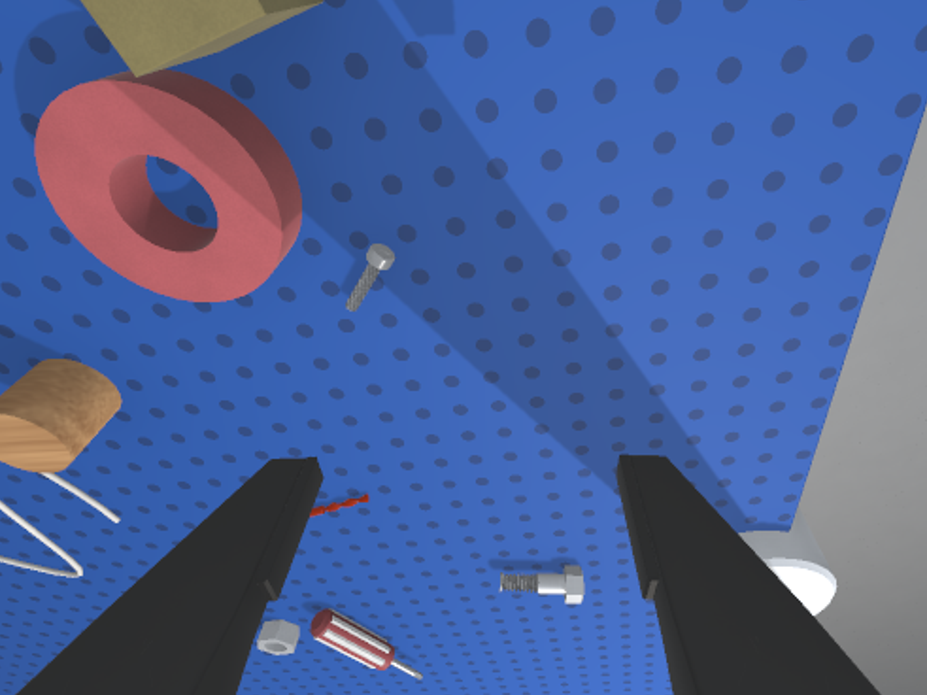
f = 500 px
Question: L/R offset to the bolt near 370,272 from the tips?
Answer: 42 mm left.

Question: Give the horizontal offset in the image from the fingertips to the cylinder.
Answer: 178 mm left.

Question: Would the screwdriver near 355,641 remain out ahead of the end effector after it moves 40 mm forward? Reply YES or NO.
Answer: YES.

Question: The roll of tape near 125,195: how far in front of the fingers, along the direction the hand points?
Answer: 85 mm.

Question: What's the approach-axis offset to the bolt near 548,582 from the fingertips?
Answer: 92 mm.

Question: In order to align with the roll of tape, should the arm translate left or right?
Answer: Left.

Question: Based on this wrist cam shot, is the bolt near 548,582 left of where the TCP is now? Reply YES or NO.
Answer: NO.

